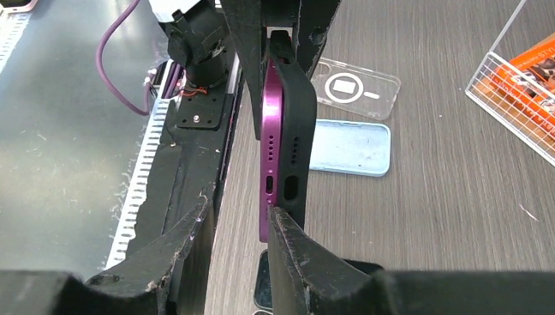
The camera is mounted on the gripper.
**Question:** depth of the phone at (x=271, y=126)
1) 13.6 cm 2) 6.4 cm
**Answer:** 1)

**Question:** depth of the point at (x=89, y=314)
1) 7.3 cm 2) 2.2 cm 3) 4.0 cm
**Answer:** 3)

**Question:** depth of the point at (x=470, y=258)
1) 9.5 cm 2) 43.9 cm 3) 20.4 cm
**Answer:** 2)

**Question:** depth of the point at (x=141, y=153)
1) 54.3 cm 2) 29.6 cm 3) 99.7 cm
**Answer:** 1)

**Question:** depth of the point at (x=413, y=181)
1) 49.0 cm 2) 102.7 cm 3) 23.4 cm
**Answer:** 1)

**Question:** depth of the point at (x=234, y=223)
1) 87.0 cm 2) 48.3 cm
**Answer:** 2)

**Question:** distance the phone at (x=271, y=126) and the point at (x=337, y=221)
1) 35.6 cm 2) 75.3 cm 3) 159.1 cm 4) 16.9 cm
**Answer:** 1)

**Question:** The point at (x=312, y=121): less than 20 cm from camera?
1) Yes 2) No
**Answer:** 1)

